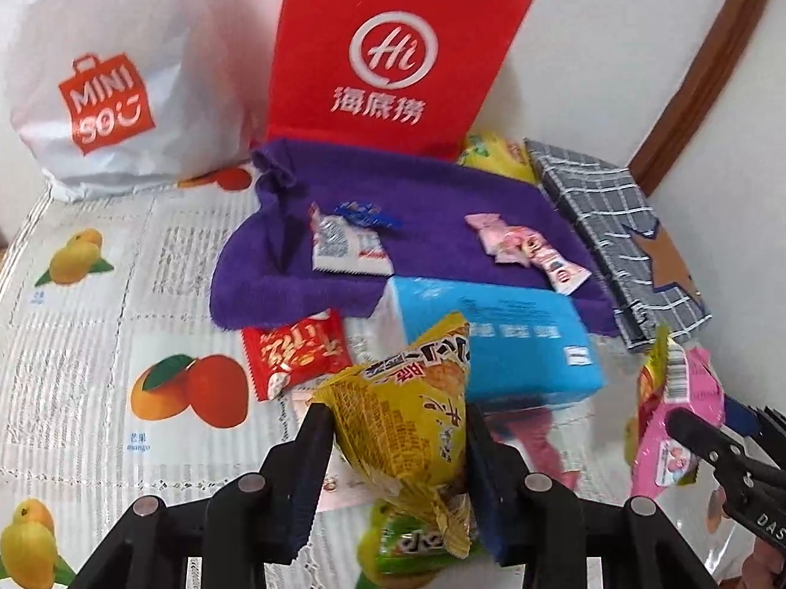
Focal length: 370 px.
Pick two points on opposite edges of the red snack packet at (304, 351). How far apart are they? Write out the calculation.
Actual size ≈ 6.6 cm
Edge pixels: (249, 366), (346, 341)
Size in pixels = √((346 − 249)² + (366 − 341)²) = 100 px
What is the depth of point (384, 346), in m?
0.237
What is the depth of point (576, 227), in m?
0.403
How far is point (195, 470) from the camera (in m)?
0.179
